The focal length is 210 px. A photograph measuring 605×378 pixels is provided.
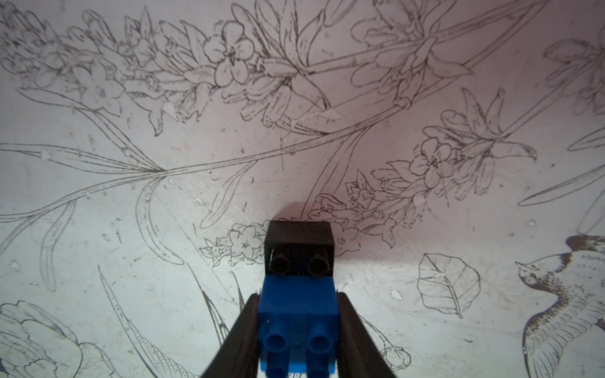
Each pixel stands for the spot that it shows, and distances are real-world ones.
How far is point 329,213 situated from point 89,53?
12.7 cm

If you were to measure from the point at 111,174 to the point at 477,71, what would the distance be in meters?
0.175

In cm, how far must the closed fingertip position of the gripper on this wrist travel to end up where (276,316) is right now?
1.7

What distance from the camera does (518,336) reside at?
132 millimetres

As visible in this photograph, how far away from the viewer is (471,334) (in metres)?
0.132

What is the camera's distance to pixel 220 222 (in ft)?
0.372

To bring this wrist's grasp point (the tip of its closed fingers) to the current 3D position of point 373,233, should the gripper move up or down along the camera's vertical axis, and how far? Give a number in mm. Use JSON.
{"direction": "up", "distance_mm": 27}

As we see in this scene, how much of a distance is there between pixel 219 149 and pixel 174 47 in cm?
4.3

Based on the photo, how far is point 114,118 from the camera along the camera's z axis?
0.325 feet

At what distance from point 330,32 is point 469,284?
0.471 feet

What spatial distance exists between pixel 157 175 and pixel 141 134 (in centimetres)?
1.9

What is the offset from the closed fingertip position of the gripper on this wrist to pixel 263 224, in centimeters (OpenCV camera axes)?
(-1.9, -3.1, 1.8)

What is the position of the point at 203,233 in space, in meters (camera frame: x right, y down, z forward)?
(-0.051, 0.025, 0.116)

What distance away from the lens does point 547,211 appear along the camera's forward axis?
0.349 ft

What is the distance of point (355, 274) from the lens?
121mm

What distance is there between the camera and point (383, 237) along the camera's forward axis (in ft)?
0.372

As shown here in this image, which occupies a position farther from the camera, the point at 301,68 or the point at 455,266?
the point at 455,266

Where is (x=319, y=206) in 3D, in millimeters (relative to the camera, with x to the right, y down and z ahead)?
(11, 10, 109)

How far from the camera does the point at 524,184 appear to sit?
10.3 centimetres

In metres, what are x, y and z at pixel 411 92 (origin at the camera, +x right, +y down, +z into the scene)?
(0.049, -0.037, 0.092)

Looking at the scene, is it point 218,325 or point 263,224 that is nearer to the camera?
point 263,224

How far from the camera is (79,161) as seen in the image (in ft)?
0.346

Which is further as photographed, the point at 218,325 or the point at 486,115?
the point at 218,325

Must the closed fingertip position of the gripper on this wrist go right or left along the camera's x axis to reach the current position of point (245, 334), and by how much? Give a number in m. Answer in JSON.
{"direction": "left", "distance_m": 0.018}

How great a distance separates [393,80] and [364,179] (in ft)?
0.139
